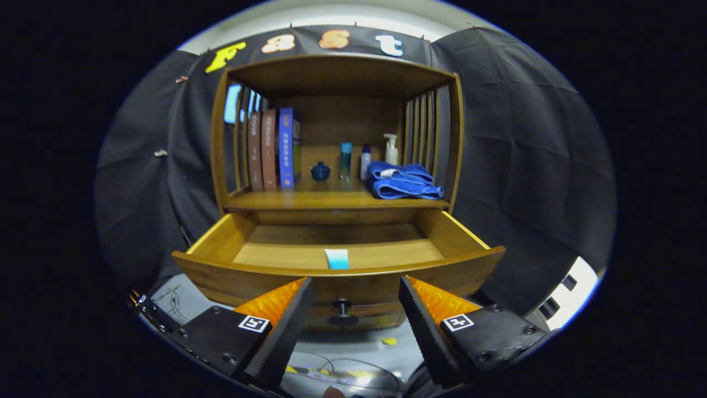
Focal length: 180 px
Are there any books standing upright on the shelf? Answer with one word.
Yes
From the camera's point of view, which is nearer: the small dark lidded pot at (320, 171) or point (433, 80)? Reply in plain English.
Point (433, 80), it seems.
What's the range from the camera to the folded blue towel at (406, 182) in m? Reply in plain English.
Around 0.405m.
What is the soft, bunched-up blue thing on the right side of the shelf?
It is a blue towel or cloth.
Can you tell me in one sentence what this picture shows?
A two-fingered gripper faces a wooden cabinet with an open drawer and a shelf holding books, bottles, a small pot and a blue cloth, with dark fabric hung around it.
